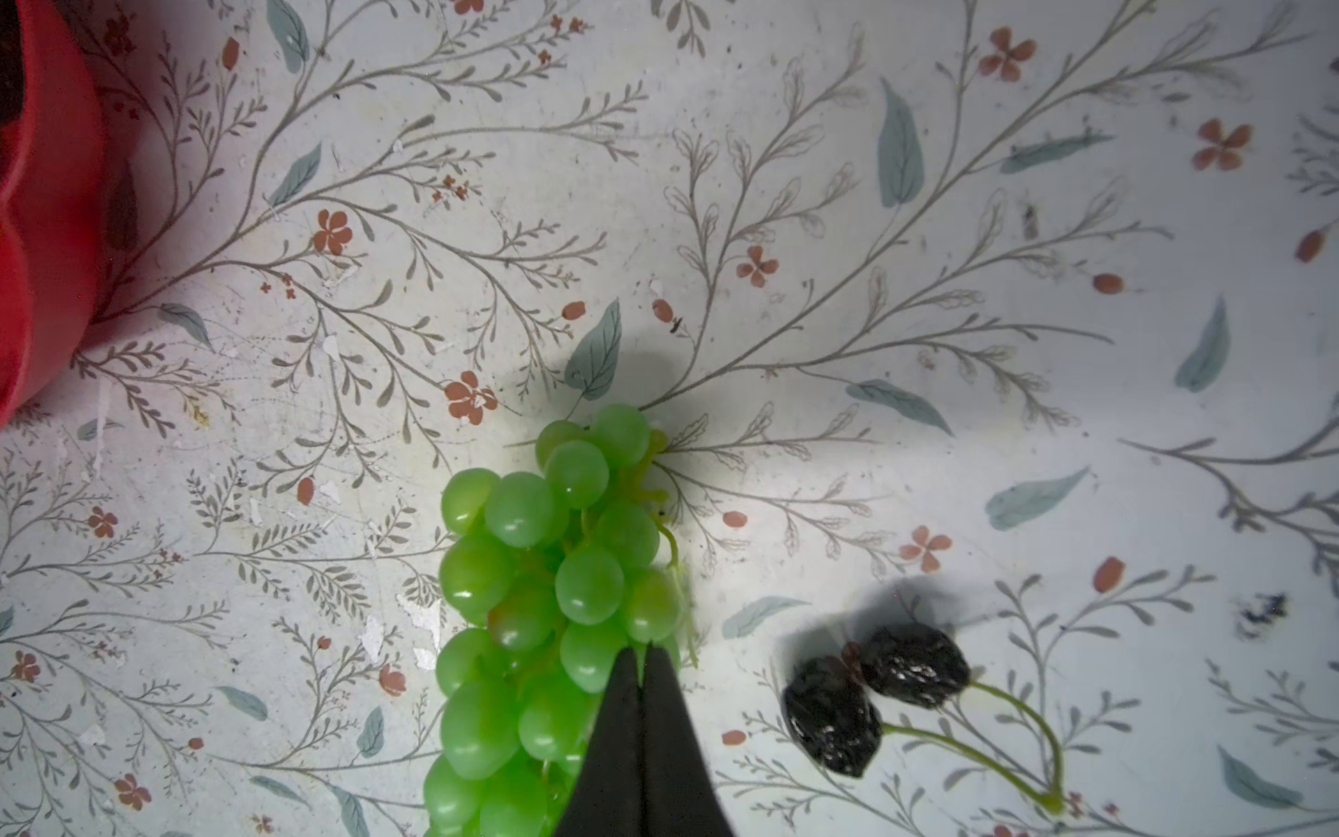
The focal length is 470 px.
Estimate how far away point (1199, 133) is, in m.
0.13
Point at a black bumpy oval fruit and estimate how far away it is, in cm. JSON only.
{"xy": [834, 722], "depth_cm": 14.2}
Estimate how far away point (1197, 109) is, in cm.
13.0
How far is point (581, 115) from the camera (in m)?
0.15
